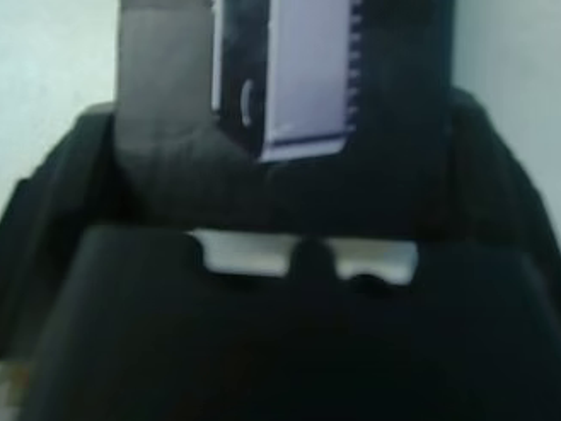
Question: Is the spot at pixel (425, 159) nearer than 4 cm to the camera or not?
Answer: no

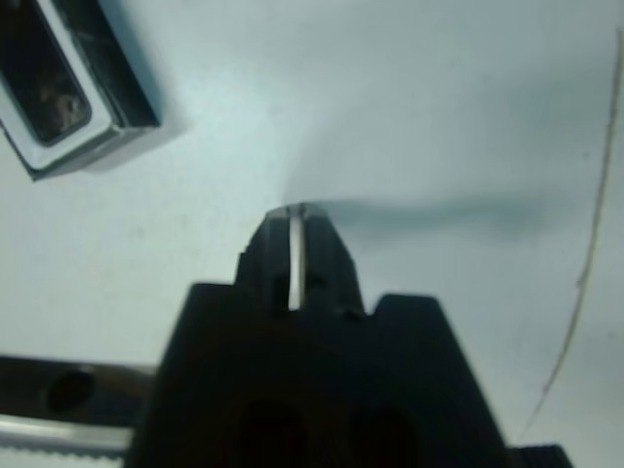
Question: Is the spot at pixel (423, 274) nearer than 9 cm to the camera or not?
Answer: no

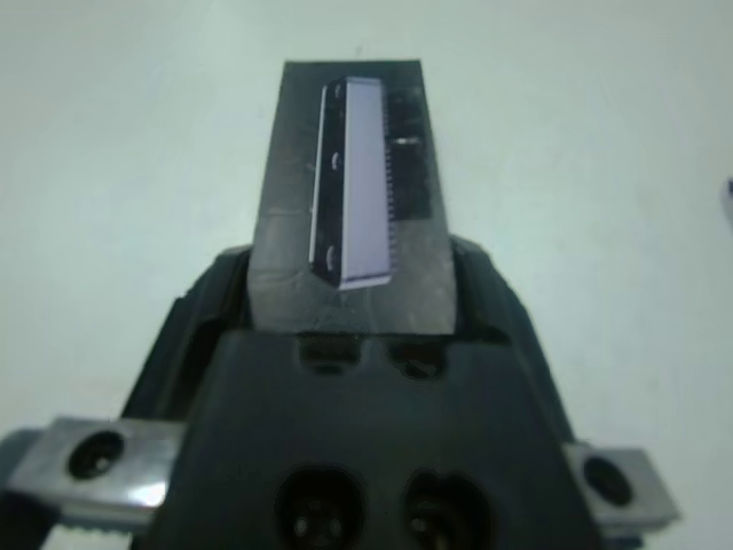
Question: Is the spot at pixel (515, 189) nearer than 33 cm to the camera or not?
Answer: yes

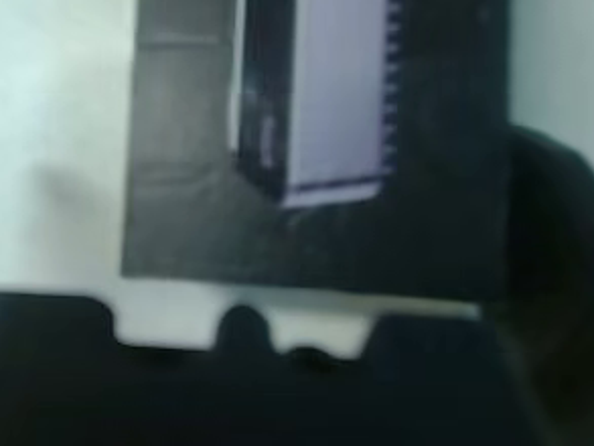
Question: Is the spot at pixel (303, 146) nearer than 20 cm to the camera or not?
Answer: yes

